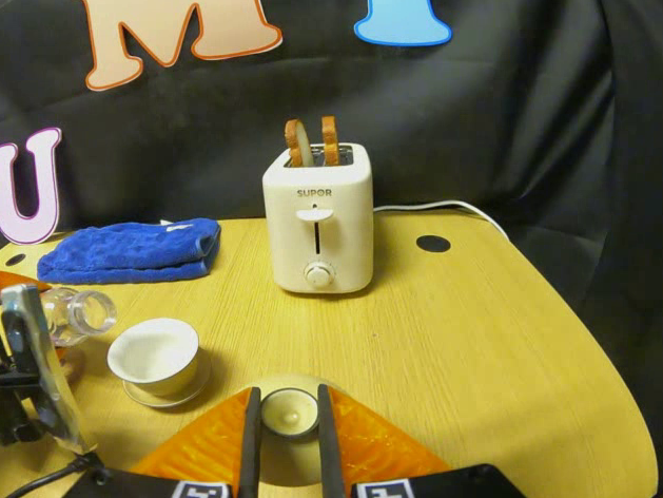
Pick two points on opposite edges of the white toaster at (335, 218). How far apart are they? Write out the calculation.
True size ≈ 11.8 cm
Edge pixels: (267, 222), (372, 216)
Apparent size = √((372 - 267)² + (222 - 216)²) = 105 px
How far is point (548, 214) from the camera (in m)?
0.530
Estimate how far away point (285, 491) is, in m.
0.190
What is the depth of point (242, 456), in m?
0.089
